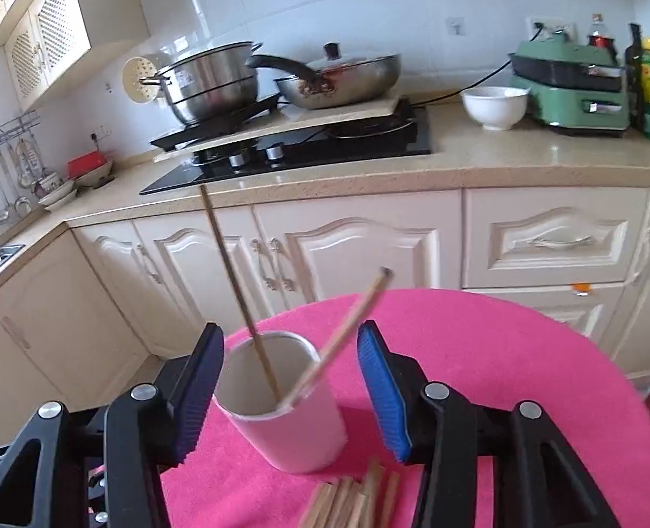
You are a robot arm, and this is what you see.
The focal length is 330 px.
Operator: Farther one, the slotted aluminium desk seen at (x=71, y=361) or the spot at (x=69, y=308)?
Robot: No slotted aluminium desk visible.
